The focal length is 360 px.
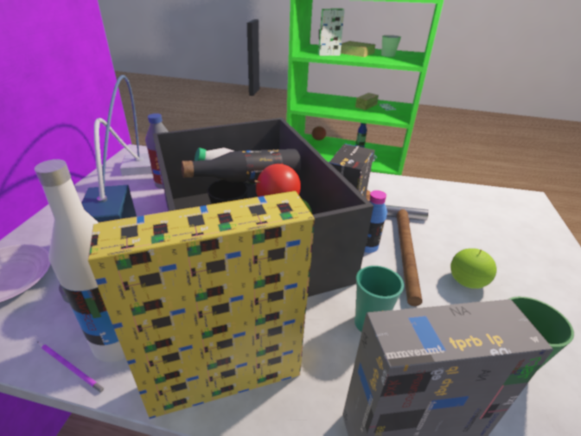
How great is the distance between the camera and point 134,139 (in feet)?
8.46

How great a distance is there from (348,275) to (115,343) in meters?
0.39

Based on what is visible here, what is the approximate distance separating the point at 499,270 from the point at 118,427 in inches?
41.41

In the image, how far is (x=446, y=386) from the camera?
348 mm

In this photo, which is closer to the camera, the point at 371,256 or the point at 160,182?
the point at 371,256

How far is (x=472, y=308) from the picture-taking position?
0.37 m

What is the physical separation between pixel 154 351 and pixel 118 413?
0.15 m

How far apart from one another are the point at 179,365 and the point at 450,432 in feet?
1.02

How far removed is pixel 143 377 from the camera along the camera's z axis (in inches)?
16.09

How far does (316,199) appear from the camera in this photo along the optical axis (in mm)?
755

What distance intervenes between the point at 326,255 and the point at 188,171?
0.29 m

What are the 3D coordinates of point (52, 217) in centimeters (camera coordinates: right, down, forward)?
(-54.1, -0.1, 79.8)

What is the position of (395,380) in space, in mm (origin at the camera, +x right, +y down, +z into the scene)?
(92, 143, 328)

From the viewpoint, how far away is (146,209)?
83.6 centimetres

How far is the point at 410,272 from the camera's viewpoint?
66.5 cm

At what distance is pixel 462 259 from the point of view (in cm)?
65.1

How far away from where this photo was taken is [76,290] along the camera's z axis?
0.43 metres

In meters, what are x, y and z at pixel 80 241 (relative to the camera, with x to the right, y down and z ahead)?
(-0.243, 0.028, 0.410)

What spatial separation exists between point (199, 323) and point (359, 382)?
184mm
